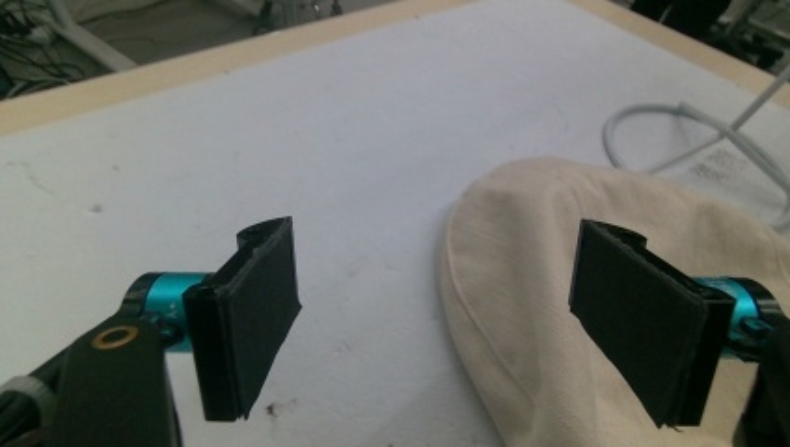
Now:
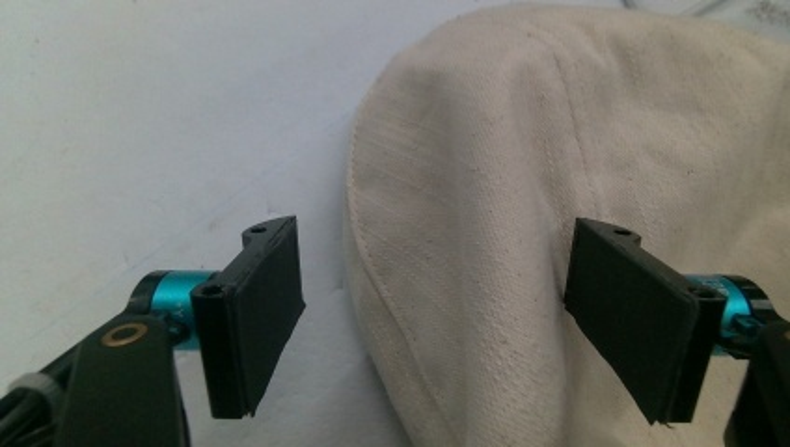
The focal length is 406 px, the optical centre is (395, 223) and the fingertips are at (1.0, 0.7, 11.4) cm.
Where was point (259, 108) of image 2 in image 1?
[377, 205]
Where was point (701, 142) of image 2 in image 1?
[655, 241]
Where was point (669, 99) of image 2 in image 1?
[636, 216]
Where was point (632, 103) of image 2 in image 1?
[615, 217]
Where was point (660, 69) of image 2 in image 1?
[629, 200]
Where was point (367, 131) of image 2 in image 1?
[461, 222]
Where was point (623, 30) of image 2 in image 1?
[607, 179]
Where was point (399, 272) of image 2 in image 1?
[483, 302]
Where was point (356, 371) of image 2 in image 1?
[448, 371]
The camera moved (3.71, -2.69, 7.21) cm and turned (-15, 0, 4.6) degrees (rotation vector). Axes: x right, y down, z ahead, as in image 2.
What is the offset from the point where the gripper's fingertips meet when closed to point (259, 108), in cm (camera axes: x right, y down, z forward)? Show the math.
Same point in image 1: (377, 205)
Lens distortion: small
With the camera's turn undone = (377, 205) rotated by (15, 0, -4.6) degrees = (370, 96)
Parallax in x = 370 − 259 = 111 px
Pixels from centre = 370 − 395 = -25 px
Depth = (focal length × move right − pixels from centre × move ahead) / parallax = (406 × 3.71 − (-25) × 7.21) / 111 = (1506.26 − (-180.25)) / 111 = 1686.51 / 111 = 15.2 cm
Right of the camera = (x − centre x) × depth / focal length = (259 − 395) × 15.2 / 406 = -5.1 cm
Down from the camera = (y − centre y) × depth / focal length = (108 − 223) × 15.2 / 406 = -4.3 cm
Offset = (right, down, depth) − fingertips = (-5.1, -4.3, 15.2) − (1.0, 0.7, 11.4) = (-6.1, -5.0, 3.8) cm
Between the fingers? no
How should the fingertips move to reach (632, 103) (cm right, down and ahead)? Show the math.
Same point in image 1: (615, 217)
Lens distortion: small, but the parallax is too slight for a reliable depth
Estimated depth ≈ 11.2 cm
Right of the camera = (x − centre x) × depth / focal length = (632 − 395) × 11.2 / 406 = 6.5 cm
Down from the camera = (y − centre y) × depth / focal length = (103 − 223) × 11.2 / 406 = -3.3 cm
Offset = (right, down, depth) − fingertips = (6.5, -3.3, 11.2) − (1.0, 0.7, 11.4) = (5.5, -4.0, -0.2) cm
Between the fingers? no
